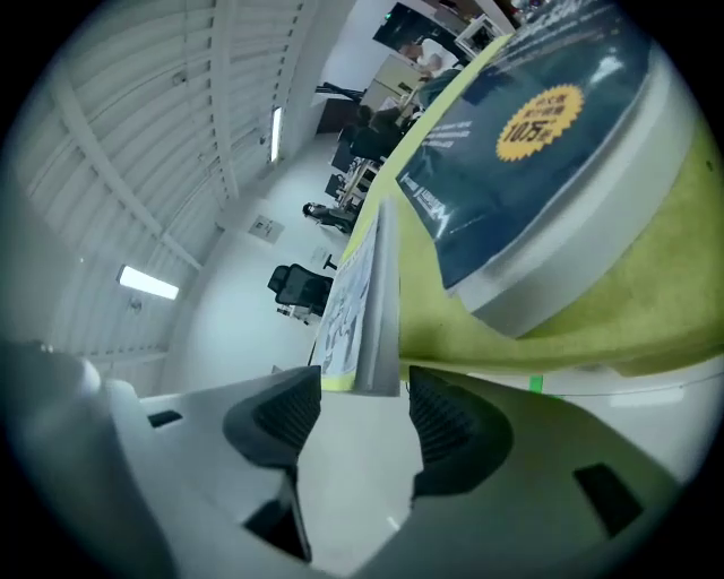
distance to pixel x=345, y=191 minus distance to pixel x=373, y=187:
2.39 meters.
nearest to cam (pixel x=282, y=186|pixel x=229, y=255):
Pixel x=229, y=255.
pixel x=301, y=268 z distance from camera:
2.03 meters.
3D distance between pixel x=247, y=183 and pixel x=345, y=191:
2.42 meters.
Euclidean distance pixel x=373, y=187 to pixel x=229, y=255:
3.50 meters.
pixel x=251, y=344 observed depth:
2.75 meters.
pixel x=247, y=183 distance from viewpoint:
3.15 meters.
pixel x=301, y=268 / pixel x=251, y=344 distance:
1.95 meters.
